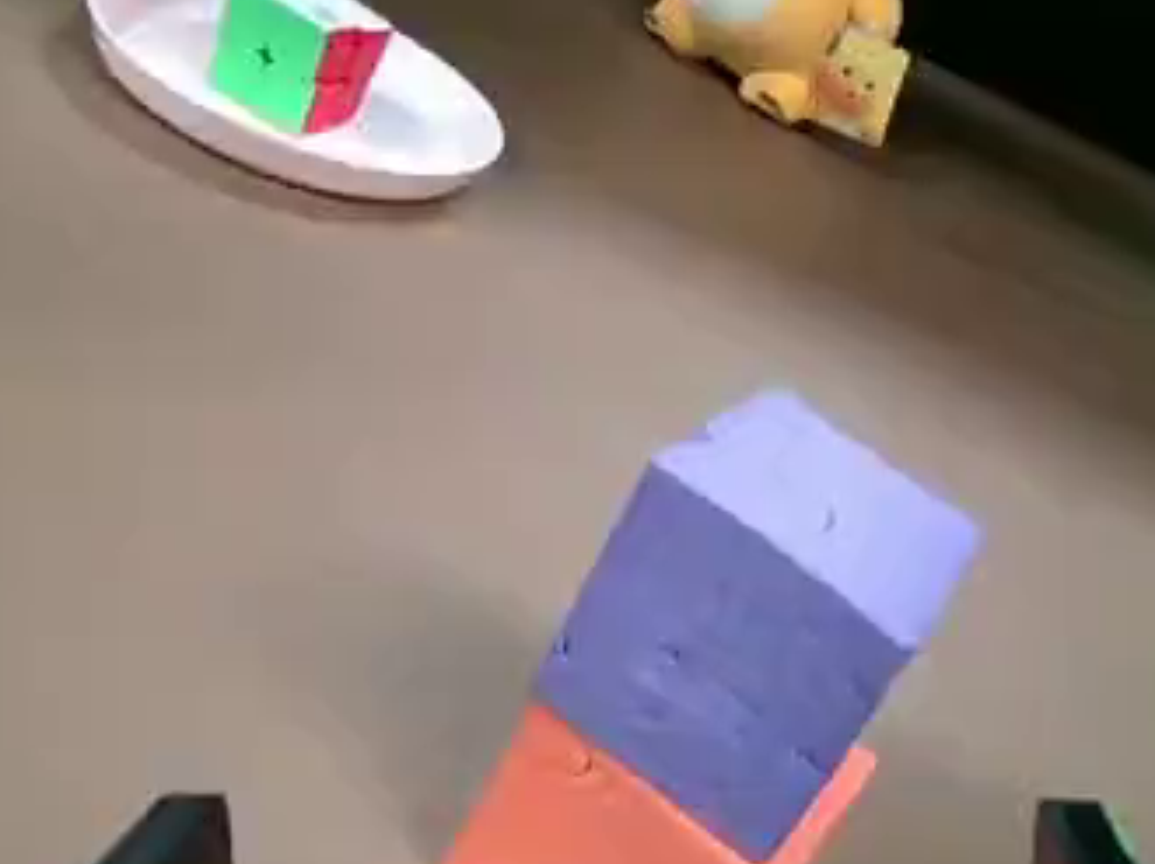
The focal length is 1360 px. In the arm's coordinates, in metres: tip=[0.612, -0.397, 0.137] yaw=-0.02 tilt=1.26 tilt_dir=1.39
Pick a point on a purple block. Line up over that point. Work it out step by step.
Purple block: at (761, 585)
Spot straight below the gripper: below the image
Offset right in the image: about 0.027 m
Offset up in the image: about 0.088 m
Image right, in the arm's axes = (cos(yaw), sin(yaw)) = (cos(-0.02), sin(-0.02)) = (1.000, -0.020)
Image up, in the arm's axes = (-sin(yaw), cos(yaw)) = (0.020, 1.000)
Move = offset right * image right + offset up * image up = 0.027 * (1.000, -0.020) + 0.088 * (0.020, 1.000) = (0.029, 0.087) m
Goal = tip + move = (0.612, -0.397) + (0.029, 0.087) = (0.641, -0.310) m
Distance to move = sqrt(0.029^2 + 0.087^2) = 0.092 m
Already lined up (within 0.02 m)? 0.092 >= 0.02, so no
